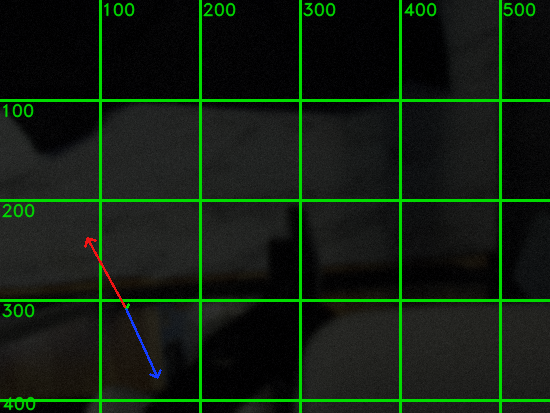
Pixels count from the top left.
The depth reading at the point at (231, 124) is 0.528 metres.
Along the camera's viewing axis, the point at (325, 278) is 0.573 metres out.
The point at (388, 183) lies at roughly 0.565 metres from the camera.
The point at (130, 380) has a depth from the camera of 0.573 metres.
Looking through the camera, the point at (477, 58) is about 0.551 metres away.
